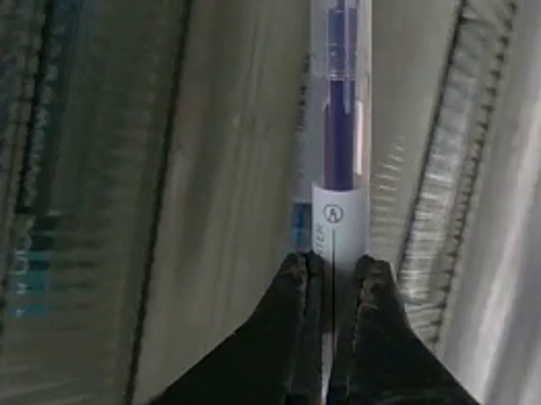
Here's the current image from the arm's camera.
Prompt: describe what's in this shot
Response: A black two-fingered gripper is holding a pen upright, with blurry greyish, ridged surfaces and some teal markings behind it.

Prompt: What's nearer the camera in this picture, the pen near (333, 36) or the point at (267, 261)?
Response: pen near (333, 36)

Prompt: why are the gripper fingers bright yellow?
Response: They aren't, they're black.

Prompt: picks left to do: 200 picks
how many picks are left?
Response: 200 picks

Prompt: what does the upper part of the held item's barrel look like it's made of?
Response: clear plastic

